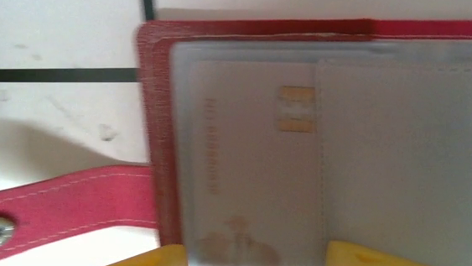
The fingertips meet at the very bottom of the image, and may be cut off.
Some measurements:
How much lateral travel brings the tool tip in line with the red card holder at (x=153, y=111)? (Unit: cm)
left: 2.8 cm

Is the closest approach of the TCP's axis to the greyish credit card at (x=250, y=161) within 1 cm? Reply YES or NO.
NO

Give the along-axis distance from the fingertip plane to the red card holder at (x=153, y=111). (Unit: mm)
14 mm

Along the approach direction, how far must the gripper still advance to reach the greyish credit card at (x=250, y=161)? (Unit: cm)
0.6 cm

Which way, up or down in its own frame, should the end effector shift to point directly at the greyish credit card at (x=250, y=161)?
up

